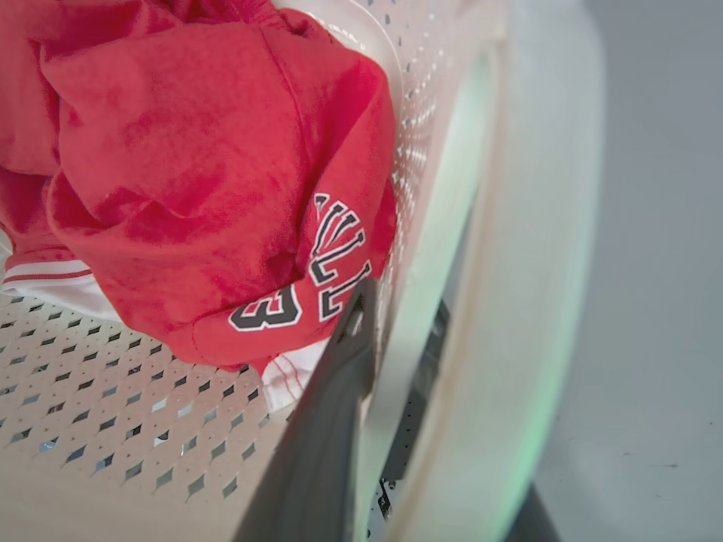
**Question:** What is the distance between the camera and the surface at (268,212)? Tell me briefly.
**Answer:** Along the camera's viewing axis, the surface at (268,212) is 16.3 cm out.

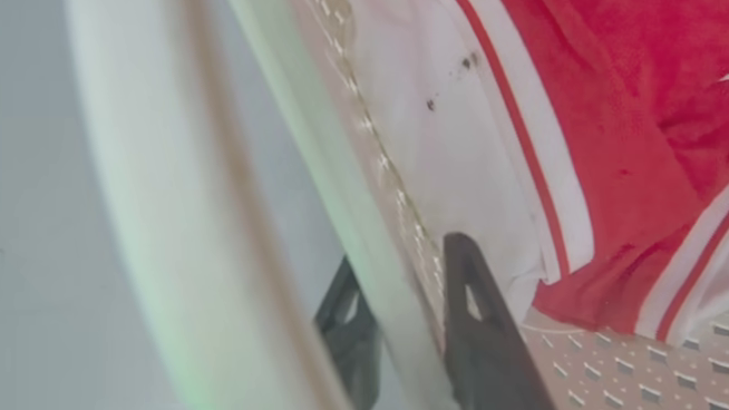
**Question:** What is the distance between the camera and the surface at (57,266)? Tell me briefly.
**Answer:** Along the camera's viewing axis, the surface at (57,266) is 31.4 cm out.

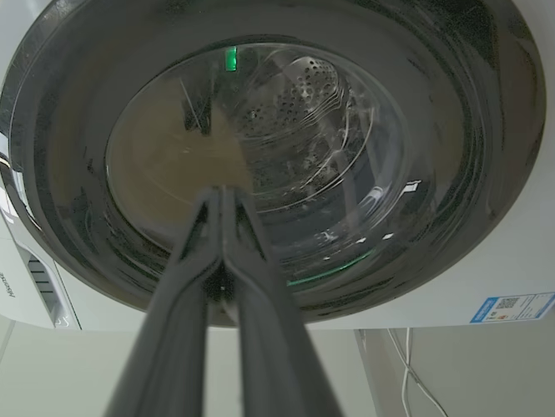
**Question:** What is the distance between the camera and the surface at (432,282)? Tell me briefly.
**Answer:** Along the camera's viewing axis, the surface at (432,282) is 55.9 cm out.

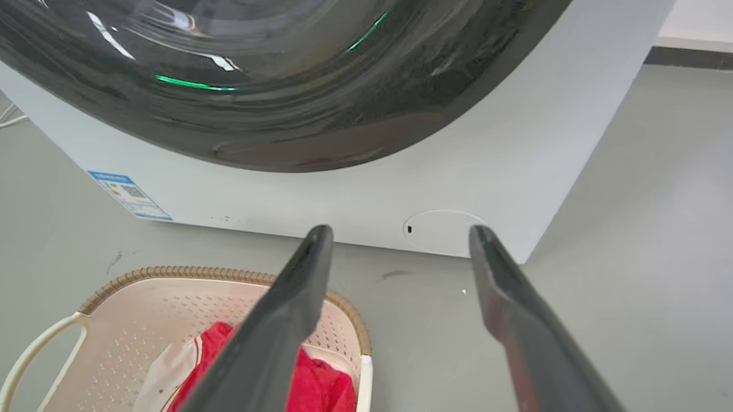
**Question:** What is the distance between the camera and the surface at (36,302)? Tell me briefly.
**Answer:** Along the camera's viewing axis, the surface at (36,302) is 51.9 cm out.

